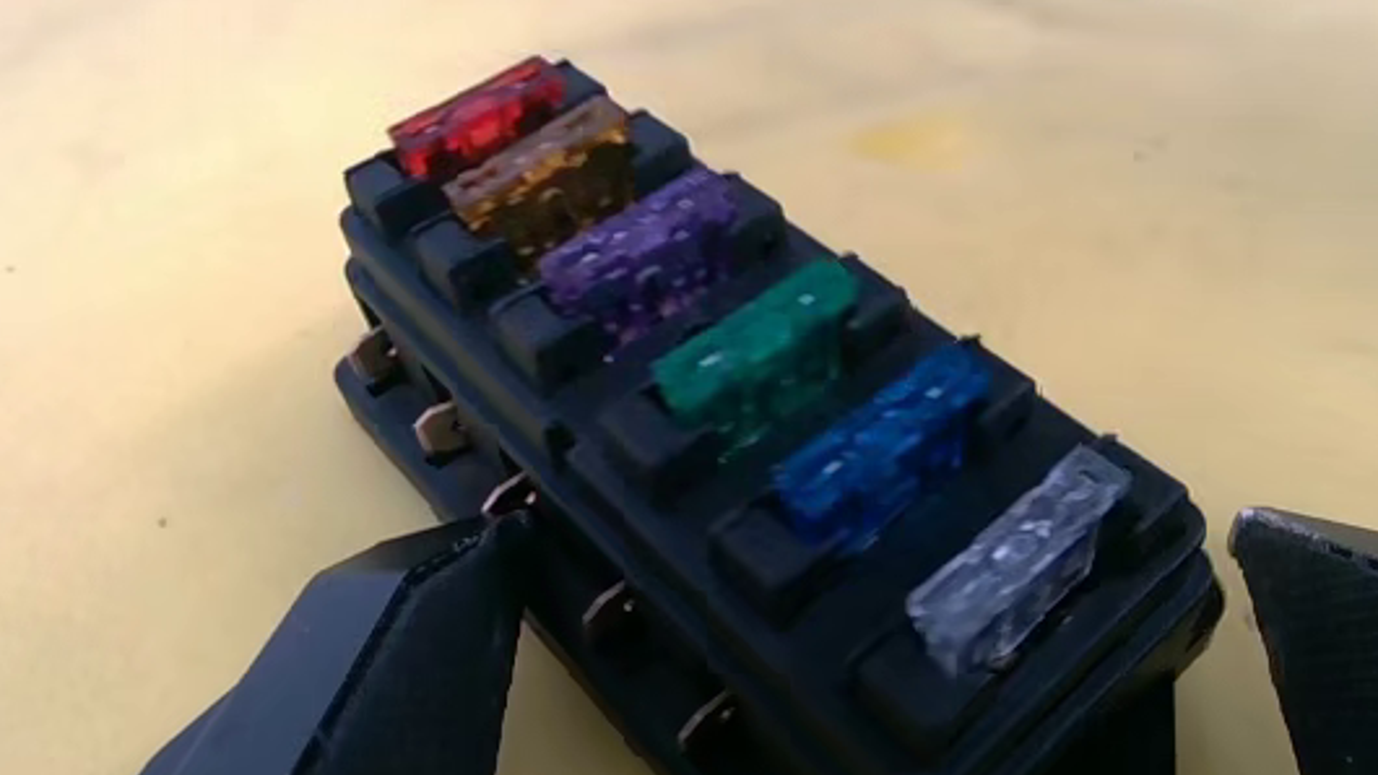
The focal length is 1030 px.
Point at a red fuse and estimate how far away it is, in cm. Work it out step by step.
Location: (482, 120)
Edges: (399, 163), (562, 81)
Size in pixels = √((562 − 399)² + (163 − 81)²) = 182 px
Real size ≈ 2.2 cm
Depth = focal length × real size ÷ size in pixels = 1030 × 2.2 ÷ 182 = 12.5 cm
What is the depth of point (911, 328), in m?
0.106
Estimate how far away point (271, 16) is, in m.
0.193
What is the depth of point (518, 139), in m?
0.119
